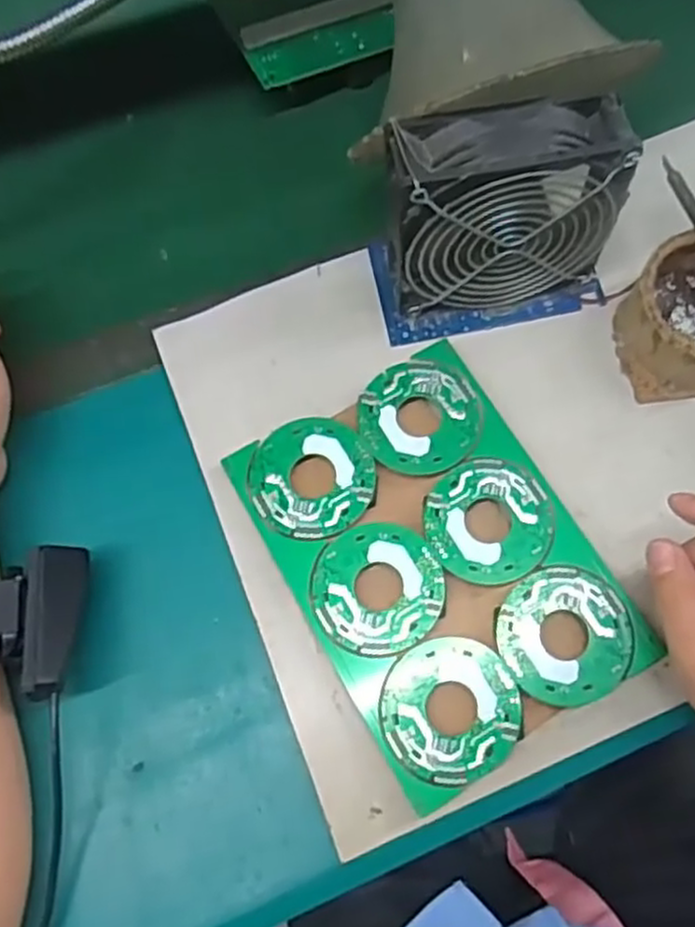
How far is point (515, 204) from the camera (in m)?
0.381
